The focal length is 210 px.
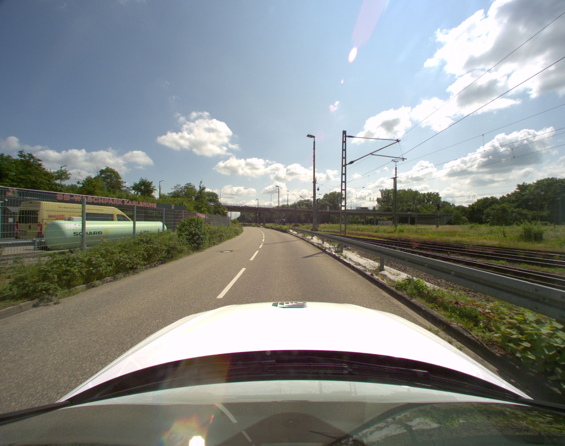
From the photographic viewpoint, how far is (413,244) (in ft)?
54.3

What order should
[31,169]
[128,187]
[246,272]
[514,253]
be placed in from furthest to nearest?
[128,187], [31,169], [514,253], [246,272]

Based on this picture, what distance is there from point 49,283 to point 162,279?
212 centimetres

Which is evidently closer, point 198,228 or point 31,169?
point 198,228

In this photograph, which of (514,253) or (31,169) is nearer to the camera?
(514,253)

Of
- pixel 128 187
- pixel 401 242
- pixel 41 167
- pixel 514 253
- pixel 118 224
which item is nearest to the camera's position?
pixel 118 224

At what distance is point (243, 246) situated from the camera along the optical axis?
13.8 m

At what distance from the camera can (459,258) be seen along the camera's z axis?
31.2 ft

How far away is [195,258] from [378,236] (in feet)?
73.9

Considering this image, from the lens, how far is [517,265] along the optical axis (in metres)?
8.43

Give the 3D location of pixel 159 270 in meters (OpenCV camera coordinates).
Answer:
(-4.30, 1.62, 7.15)

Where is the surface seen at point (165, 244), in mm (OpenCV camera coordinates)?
(-5097, 957, 8946)

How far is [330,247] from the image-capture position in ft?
37.8

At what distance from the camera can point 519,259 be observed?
9530 millimetres

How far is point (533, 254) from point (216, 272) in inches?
629

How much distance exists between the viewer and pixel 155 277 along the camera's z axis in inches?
240

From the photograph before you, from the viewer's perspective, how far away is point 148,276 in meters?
6.20

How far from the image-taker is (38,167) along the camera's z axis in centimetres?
3579

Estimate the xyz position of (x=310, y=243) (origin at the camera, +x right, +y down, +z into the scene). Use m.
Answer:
(1.74, 1.53, 15.34)

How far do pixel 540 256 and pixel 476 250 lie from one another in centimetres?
308

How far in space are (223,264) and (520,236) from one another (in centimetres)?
2362

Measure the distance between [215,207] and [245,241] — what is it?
5984 cm

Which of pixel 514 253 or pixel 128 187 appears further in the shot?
pixel 128 187
